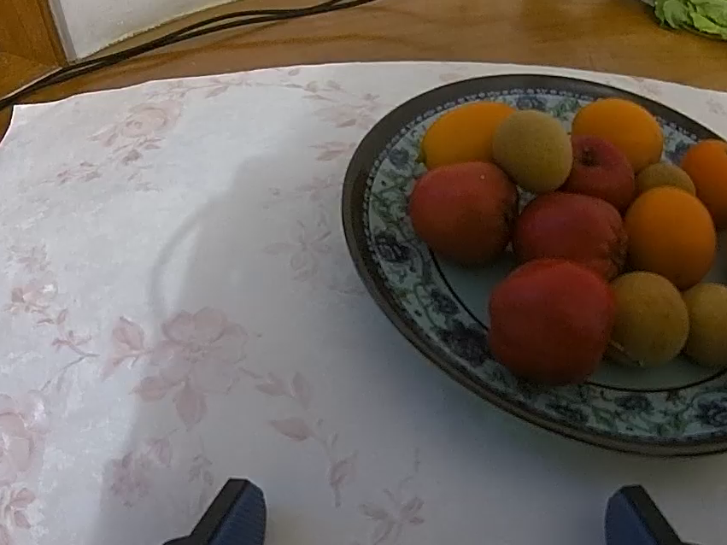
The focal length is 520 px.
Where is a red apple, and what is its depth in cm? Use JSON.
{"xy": [551, 315], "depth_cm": 11.7}
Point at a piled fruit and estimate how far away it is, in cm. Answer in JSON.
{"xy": [613, 237], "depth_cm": 13.4}
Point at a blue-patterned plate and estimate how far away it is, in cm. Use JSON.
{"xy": [679, 407], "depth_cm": 13.2}
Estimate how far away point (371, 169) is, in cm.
16.7
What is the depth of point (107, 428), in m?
0.127
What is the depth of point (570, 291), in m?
0.118
